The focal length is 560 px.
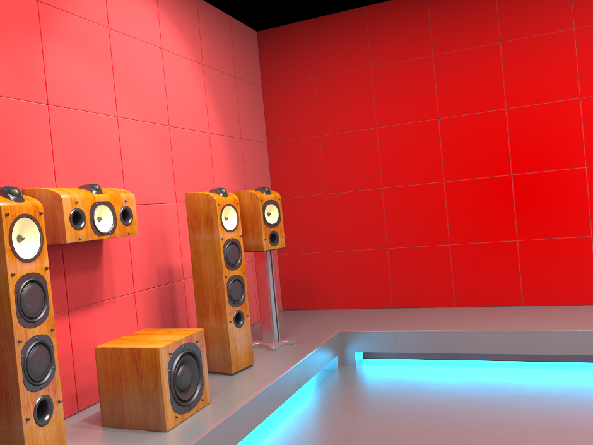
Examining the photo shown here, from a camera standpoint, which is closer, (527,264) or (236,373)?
(236,373)

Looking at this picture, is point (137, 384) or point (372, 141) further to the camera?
point (372, 141)

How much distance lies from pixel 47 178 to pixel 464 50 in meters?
3.19

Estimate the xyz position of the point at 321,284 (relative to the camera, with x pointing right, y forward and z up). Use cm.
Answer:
(22, 488, -54)

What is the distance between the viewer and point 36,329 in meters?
1.85

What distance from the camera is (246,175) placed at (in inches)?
180

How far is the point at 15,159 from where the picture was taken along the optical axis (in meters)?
2.48

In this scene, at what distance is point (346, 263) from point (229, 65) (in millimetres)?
1888

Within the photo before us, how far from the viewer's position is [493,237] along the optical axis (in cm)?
432

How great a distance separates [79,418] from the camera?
2636 mm

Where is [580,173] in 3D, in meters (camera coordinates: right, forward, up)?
(2.06, 4.07, 0.36)

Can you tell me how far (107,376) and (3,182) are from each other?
0.96 meters

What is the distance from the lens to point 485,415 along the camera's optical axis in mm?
2875

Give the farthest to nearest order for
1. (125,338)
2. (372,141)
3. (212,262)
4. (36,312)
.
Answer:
(372,141) > (212,262) > (125,338) > (36,312)

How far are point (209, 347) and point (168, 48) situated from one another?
6.39 ft

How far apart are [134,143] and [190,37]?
43.0 inches

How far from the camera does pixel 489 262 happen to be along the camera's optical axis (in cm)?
434

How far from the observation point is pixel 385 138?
4591 mm

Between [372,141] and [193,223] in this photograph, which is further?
[372,141]

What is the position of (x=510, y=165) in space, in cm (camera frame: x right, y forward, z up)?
(162, 425, 43)

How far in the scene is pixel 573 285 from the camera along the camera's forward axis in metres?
4.13

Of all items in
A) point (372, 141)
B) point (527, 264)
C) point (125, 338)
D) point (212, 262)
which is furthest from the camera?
point (372, 141)

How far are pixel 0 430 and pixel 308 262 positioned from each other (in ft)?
10.9
